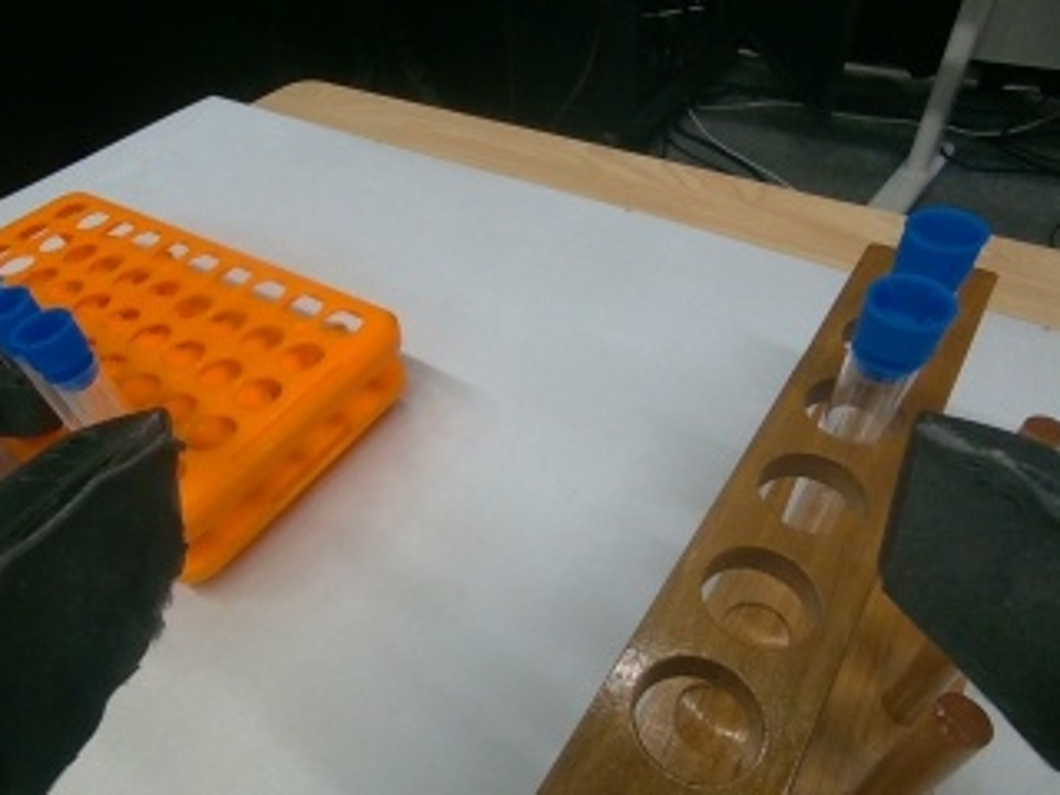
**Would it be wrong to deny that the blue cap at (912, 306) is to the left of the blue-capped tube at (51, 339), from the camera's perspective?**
no

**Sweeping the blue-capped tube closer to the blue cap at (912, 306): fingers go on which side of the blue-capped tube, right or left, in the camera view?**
left

